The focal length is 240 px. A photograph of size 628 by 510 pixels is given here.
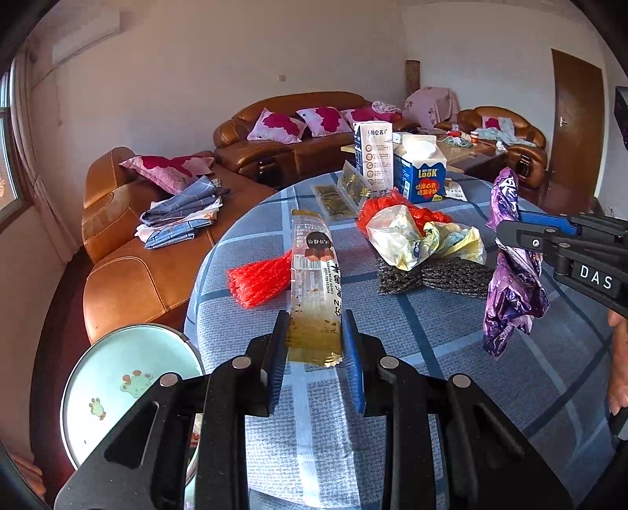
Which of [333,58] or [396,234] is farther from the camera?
[333,58]

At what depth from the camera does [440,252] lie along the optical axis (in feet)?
0.724

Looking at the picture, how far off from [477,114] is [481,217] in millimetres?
3470

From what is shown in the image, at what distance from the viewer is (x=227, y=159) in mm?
1771

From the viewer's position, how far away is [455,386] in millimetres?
60

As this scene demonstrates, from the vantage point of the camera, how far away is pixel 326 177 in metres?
0.471

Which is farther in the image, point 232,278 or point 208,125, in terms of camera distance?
point 208,125

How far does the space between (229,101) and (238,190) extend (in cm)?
174.1

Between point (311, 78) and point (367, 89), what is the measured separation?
97.9 cm

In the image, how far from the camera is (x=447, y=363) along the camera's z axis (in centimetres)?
15.6

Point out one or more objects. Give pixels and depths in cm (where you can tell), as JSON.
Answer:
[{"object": "pale round bin lid", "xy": [126, 388], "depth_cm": 22.7}, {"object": "round table", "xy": [431, 333], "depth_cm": 18.1}, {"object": "red mesh net", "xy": [259, 278]}, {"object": "red bag", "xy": [376, 207]}, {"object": "yellow-white plastic bag", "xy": [415, 235], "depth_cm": 21.6}, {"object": "long clear snack wrapper", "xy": [316, 274]}]

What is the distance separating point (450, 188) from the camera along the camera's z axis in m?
0.367

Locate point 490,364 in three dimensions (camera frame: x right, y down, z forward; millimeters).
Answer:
(143, 87, 144)

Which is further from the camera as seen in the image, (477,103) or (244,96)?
(477,103)

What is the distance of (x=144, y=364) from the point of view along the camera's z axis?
9.50 inches

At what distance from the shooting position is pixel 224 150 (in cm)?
193.2

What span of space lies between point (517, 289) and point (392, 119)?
2.987 m

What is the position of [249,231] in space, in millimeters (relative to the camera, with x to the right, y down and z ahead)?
(-90, -36, 329)
